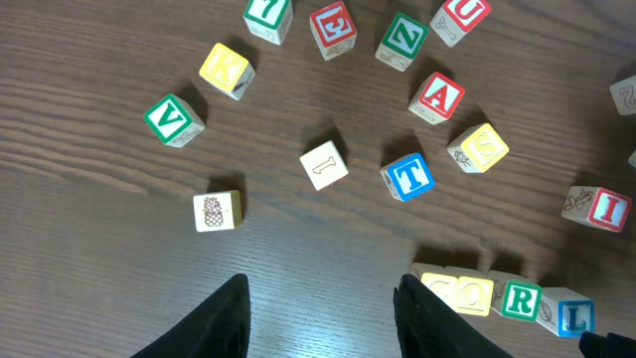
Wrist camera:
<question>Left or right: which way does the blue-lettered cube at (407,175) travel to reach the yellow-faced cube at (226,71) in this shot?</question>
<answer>Left</answer>
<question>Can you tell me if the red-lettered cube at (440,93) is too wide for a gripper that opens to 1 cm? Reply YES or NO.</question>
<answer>YES</answer>
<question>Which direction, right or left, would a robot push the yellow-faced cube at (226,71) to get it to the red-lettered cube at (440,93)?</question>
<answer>Right</answer>
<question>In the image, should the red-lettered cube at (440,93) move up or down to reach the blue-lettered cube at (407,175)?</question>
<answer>Down</answer>
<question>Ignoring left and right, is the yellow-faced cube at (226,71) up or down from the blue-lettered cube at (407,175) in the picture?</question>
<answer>Up</answer>
